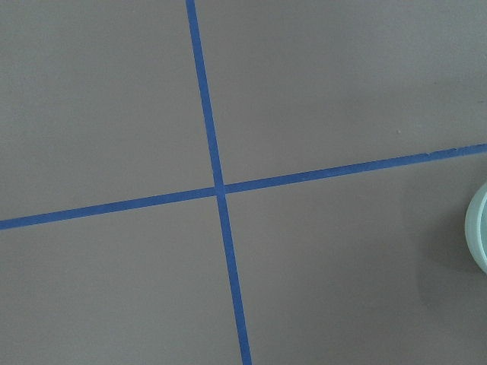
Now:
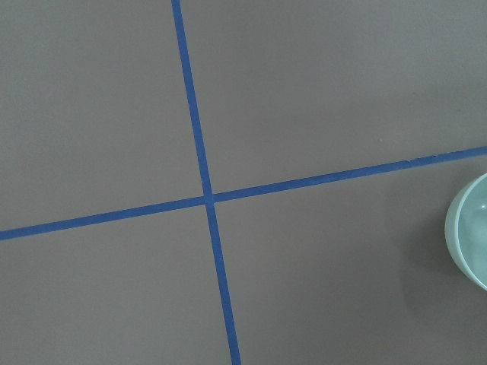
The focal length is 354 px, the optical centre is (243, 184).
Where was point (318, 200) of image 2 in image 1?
[333, 193]
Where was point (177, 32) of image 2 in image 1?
[189, 16]
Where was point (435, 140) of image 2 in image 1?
[456, 132]
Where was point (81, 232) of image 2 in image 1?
[88, 222]
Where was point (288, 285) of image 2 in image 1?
[300, 280]
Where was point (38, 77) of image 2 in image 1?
[45, 62]
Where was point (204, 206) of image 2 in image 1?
[215, 197]
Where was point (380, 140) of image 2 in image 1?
[398, 132]
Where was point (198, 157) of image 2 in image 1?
[210, 146]
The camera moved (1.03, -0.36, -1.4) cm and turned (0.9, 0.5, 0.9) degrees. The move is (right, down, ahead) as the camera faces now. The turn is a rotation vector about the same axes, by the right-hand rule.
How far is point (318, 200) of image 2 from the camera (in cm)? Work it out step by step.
Same point in image 1: (333, 193)
Lens distortion: small
Corrected for the turn = (333, 193) rotated by (-0.9, -0.5, -0.9) degrees = (330, 197)
Shift in x = 330 - 318 = 12 px
Pixels from centre = 330 - 243 = 87 px
Depth = (focal length * move right - pixels from centre * move ahead) / shift = (354 * 1.03 - 87 * (-1.4)) / 12 = (364.62 - (-121.8)) / 12 = 486.42 / 12 = 40.5 cm
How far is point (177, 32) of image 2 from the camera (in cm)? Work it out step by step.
Same point in image 1: (189, 16)
Lens distortion: small
Corrected for the turn = (189, 16) rotated by (-0.9, -0.5, -0.9) degrees = (184, 23)
Shift in y = 23 - 32 = -9 px, too small to triangulate
Estimated depth ≈ 41.9 cm
